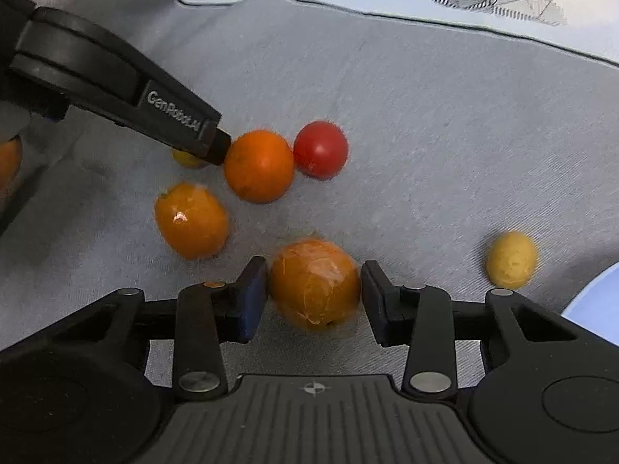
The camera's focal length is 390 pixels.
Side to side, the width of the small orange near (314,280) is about 3cm.
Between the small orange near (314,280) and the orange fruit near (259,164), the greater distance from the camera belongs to the orange fruit.
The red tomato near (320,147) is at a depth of 21cm.
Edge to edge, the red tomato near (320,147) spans 3cm.
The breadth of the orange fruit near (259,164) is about 4cm.
